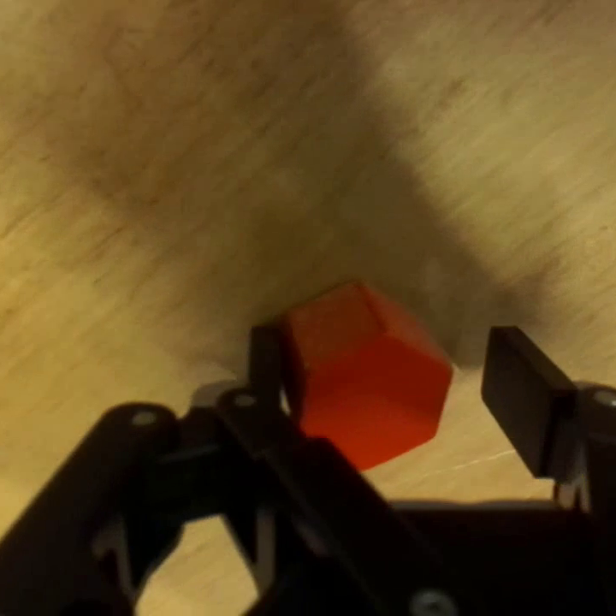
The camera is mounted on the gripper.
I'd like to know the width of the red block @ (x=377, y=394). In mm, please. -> 35 mm
